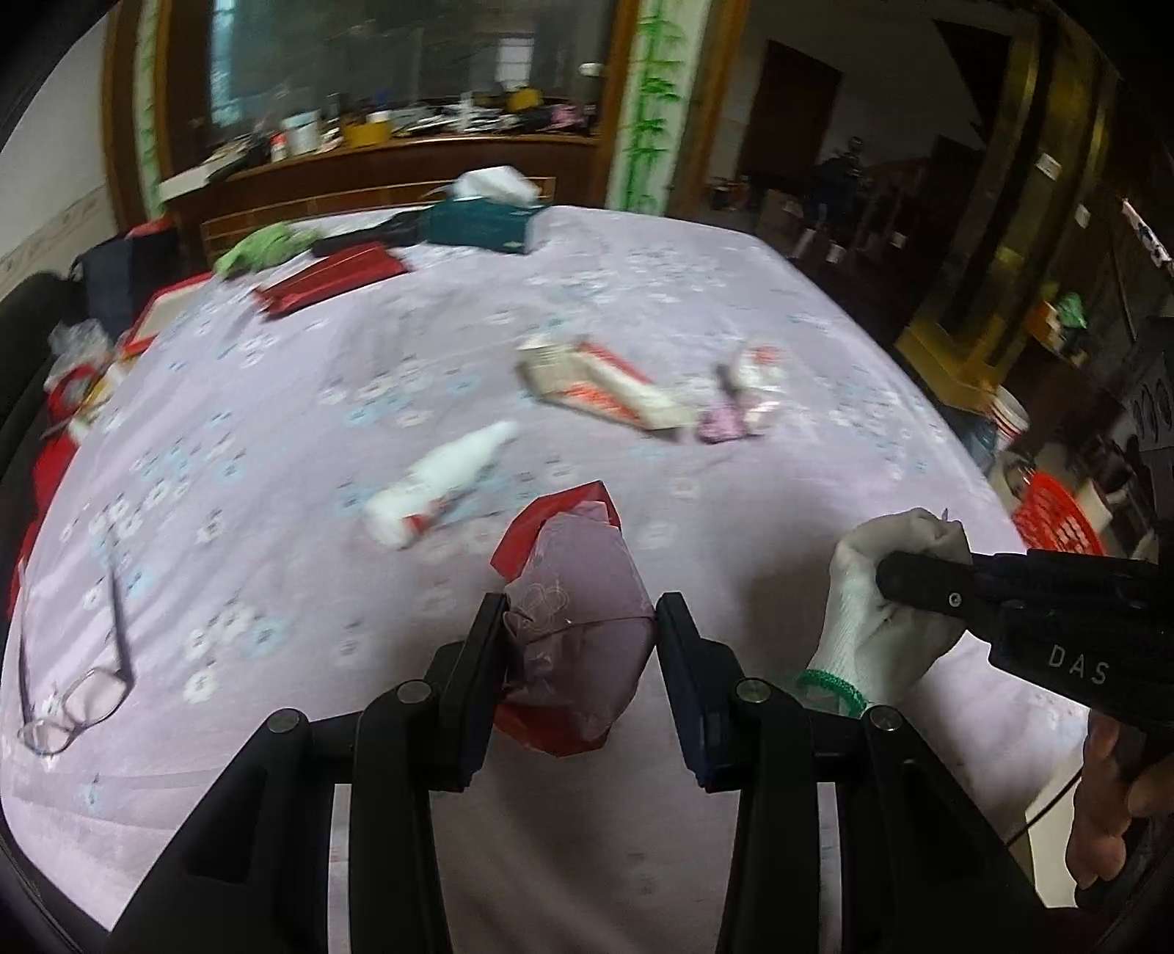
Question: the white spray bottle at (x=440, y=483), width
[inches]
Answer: 1.1 inches

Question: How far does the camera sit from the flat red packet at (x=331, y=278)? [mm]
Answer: 381 millimetres

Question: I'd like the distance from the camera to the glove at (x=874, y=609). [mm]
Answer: 134 millimetres

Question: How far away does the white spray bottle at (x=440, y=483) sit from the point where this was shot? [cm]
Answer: 22.2 centimetres

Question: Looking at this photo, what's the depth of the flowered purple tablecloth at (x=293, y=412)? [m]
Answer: 0.274 metres

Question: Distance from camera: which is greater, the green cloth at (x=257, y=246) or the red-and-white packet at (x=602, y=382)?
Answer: the green cloth

